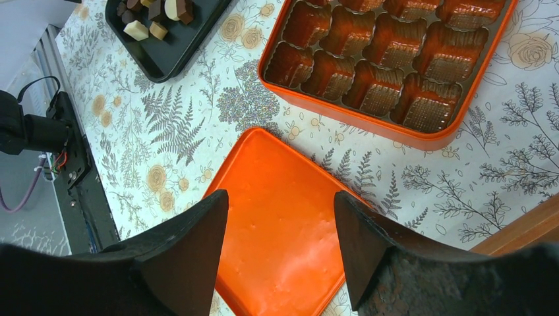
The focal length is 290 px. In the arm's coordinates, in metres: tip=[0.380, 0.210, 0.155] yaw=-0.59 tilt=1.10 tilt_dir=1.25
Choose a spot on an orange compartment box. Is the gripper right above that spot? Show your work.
Orange compartment box: pixel (434, 42)
Going straight down, the gripper lands at: (351, 201)
Gap right in the picture ≈ 0.083 m
Gap up in the picture ≈ 0.135 m
Picture right, in the arm's axes = (cos(yaw), sin(yaw)) = (cos(-0.59), sin(-0.59)) = (0.831, -0.556)
Picture up, in the arm's axes = (-sin(yaw), cos(yaw)) = (0.556, 0.831)
Move = gap right × picture right + gap up × picture up = 0.083 × (0.831, -0.556) + 0.135 × (0.556, 0.831) = (0.144, 0.066) m
Goal = tip + move = (0.380, 0.210) + (0.144, 0.066) = (0.524, 0.276) m
Length of the move = √(0.144² + 0.066²) = 0.158 m
Lined up (within 0.02 m)? 0.158 ≥ 0.02, so no
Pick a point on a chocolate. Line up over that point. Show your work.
Chocolate: pixel (156, 13)
Going straight down, the gripper lands at: (351, 201)
Gap right in the picture ≈ -0.278 m
Gap up in the picture ≈ 0.286 m
Picture right, in the arm's axes = (cos(yaw), sin(yaw)) = (cos(-0.59), sin(-0.59)) = (0.831, -0.556)
Picture up, in the arm's axes = (-sin(yaw), cos(yaw)) = (0.556, 0.831)
Move = gap right × picture right + gap up × picture up = -0.278 × (0.831, -0.556) + 0.286 × (0.556, 0.831) = (-0.072, 0.392) m
Goal = tip + move = (0.380, 0.210) + (-0.072, 0.392) = (0.308, 0.602) m
Length of the move = √((-0.072)² + 0.392²) = 0.399 m
Lined up before the move (within 0.02 m)? 0.399 ≥ 0.02, so no
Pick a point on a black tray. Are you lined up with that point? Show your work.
Black tray: pixel (161, 56)
Going straight down, the gripper lands at: (351, 201)
Gap right in the picture ≈ -0.284 m
Gap up in the picture ≈ 0.226 m
Picture right, in the arm's axes = (cos(yaw), sin(yaw)) = (cos(-0.59), sin(-0.59)) = (0.831, -0.556)
Picture up, in the arm's axes = (-sin(yaw), cos(yaw)) = (0.556, 0.831)
Move = gap right × picture right + gap up × picture up = -0.284 × (0.831, -0.556) + 0.226 × (0.556, 0.831) = (-0.110, 0.346) m
Goal = tip + move = (0.380, 0.210) + (-0.110, 0.346) = (0.270, 0.556) m
Length of the move = √((-0.110)² + 0.346²) = 0.363 m
Lined up (within 0.02 m)? 0.363 ≥ 0.02, so no
